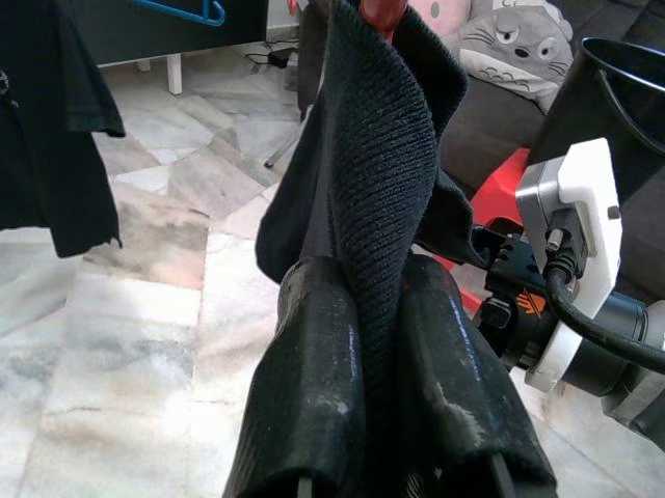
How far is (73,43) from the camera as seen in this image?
0.582 metres

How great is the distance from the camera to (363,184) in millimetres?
72

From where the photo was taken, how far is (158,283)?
104.3 cm

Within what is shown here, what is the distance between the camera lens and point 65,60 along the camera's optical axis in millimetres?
588

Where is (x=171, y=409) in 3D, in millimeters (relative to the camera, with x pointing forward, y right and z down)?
(851, -335, 330)

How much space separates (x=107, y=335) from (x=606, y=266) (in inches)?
39.21

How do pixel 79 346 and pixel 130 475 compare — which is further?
pixel 79 346

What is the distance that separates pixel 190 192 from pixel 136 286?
0.383 meters

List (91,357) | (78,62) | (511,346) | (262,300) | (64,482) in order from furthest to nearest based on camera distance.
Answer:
(262,300)
(91,357)
(64,482)
(78,62)
(511,346)

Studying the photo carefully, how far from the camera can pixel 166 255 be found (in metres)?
1.110

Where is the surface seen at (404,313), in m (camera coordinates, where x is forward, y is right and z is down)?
(0.069, 0.011, 0.011)

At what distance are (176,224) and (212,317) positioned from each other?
0.334 metres

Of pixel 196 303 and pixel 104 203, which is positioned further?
pixel 196 303

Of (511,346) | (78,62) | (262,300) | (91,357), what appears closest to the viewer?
(511,346)

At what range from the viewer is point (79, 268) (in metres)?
1.026

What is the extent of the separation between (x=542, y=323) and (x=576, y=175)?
72mm

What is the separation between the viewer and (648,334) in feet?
0.651

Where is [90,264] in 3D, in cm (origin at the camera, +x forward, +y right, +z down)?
(104.1, -61.1, 4.3)

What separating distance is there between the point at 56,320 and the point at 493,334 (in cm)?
100.8

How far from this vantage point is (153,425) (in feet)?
2.701

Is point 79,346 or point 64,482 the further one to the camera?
point 79,346

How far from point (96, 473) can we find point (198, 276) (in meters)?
0.478

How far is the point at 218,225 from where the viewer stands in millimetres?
1227
